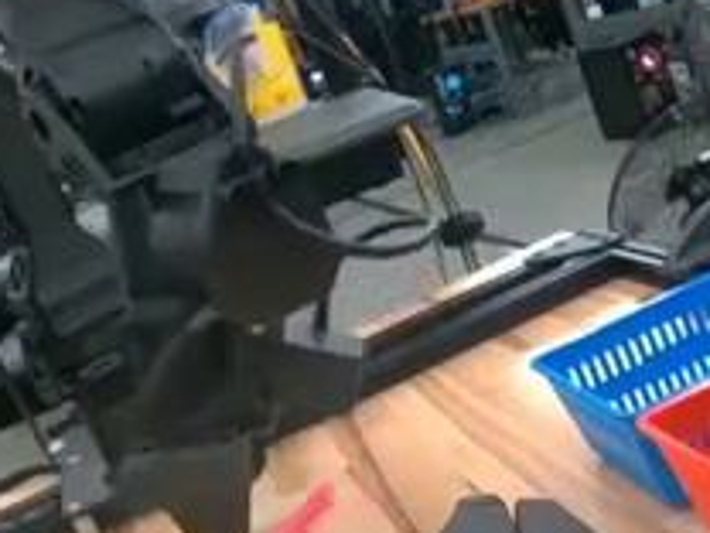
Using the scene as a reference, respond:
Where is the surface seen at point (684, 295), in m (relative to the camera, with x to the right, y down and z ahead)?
(0.166, 0.015, 0.550)

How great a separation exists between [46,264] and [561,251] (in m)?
0.390

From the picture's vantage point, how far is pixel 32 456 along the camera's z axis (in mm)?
1063

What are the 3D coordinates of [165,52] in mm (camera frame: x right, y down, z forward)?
(-87, -97, 525)

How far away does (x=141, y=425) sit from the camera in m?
0.526

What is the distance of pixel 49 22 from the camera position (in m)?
0.534

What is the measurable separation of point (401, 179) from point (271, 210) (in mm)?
615

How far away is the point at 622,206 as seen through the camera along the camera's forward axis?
302.2cm

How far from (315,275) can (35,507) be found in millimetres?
409

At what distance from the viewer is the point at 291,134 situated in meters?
1.248

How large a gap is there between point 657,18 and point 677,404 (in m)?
5.211

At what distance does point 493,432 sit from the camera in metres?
0.638

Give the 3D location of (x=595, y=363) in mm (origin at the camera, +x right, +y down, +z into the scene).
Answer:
(120, 49, 544)

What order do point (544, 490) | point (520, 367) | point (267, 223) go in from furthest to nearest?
point (520, 367) → point (544, 490) → point (267, 223)

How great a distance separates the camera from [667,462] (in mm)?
456

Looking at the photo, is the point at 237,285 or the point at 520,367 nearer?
the point at 237,285

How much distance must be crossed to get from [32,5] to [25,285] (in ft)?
0.725

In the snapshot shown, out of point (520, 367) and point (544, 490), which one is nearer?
point (544, 490)

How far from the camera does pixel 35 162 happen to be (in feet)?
2.332

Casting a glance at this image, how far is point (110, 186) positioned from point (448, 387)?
1.020ft

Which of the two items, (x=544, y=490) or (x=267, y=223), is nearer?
(x=267, y=223)

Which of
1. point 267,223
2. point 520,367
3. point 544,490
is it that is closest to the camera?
point 267,223

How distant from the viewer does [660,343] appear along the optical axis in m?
0.549
